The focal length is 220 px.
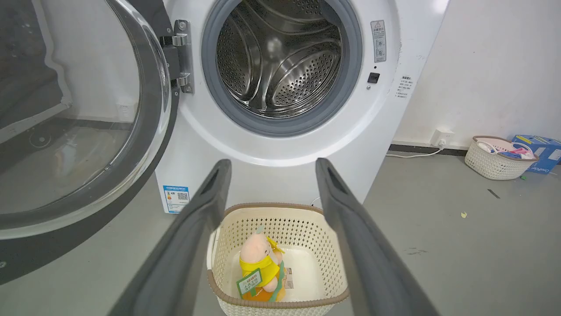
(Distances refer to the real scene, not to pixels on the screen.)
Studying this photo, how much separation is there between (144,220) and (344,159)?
2.066 ft

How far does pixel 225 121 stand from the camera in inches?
20.45

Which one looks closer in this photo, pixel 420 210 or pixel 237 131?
pixel 237 131

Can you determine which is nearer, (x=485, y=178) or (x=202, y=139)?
(x=202, y=139)

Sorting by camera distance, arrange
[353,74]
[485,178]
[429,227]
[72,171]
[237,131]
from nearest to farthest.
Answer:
[72,171], [353,74], [237,131], [429,227], [485,178]

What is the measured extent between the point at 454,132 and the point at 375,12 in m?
1.12

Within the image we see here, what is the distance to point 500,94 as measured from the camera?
3.420ft

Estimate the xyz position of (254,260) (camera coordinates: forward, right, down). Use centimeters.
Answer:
(44.3, -4.4, 22.2)

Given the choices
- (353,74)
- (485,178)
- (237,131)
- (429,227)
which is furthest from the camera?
(485,178)

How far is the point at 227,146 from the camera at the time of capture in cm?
55.2

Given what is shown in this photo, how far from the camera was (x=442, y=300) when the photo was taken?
543mm

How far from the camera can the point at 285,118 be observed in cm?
54.4

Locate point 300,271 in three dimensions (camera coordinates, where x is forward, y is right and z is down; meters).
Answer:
(0.572, 0.066, 0.317)

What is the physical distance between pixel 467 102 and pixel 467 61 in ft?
0.75

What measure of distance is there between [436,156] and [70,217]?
1.53m

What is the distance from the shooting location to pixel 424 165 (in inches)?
44.03

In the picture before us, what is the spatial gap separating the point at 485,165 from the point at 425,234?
0.70 m

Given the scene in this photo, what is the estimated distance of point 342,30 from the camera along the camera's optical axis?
1.404ft

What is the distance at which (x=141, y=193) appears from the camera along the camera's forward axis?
753 millimetres

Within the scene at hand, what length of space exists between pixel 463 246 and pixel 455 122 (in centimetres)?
73.8

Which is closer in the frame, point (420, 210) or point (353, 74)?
point (353, 74)

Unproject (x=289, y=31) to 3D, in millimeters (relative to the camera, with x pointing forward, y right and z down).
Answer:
(736, 48, -423)

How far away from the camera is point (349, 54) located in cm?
44.6
